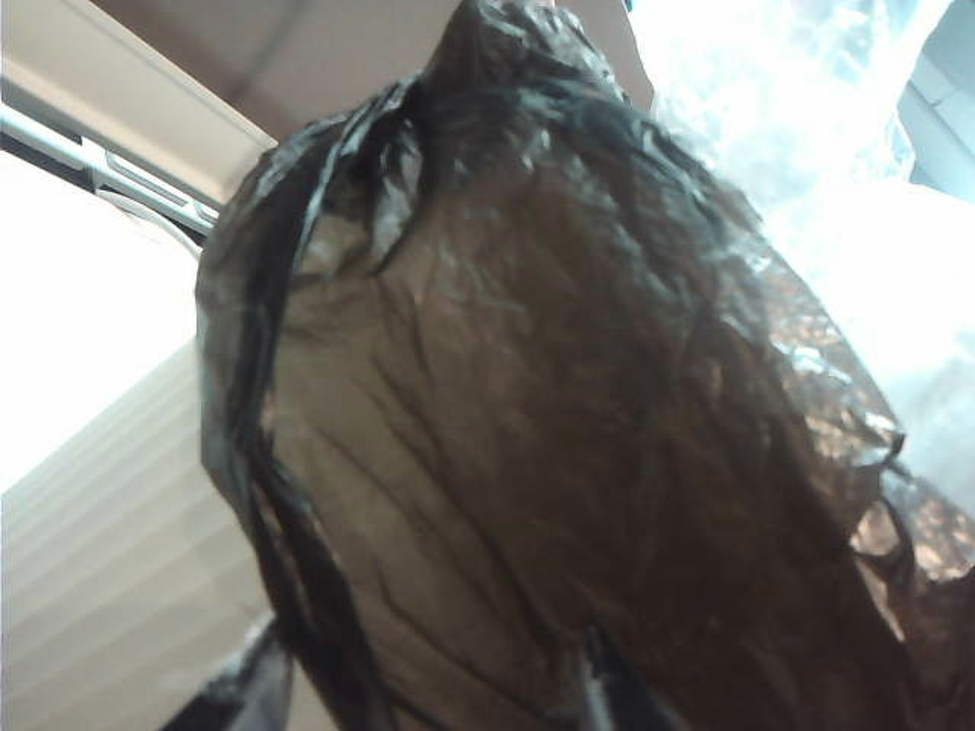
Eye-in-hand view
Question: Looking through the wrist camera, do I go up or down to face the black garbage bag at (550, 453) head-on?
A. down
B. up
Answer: B

